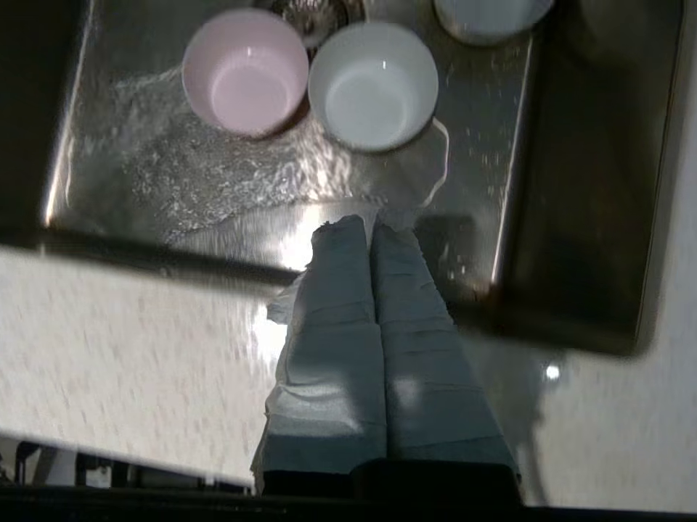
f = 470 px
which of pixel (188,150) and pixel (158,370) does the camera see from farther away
Pixel (188,150)
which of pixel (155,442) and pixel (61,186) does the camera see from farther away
Pixel (61,186)
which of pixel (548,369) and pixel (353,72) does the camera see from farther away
Pixel (353,72)
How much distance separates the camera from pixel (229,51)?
47.7 cm
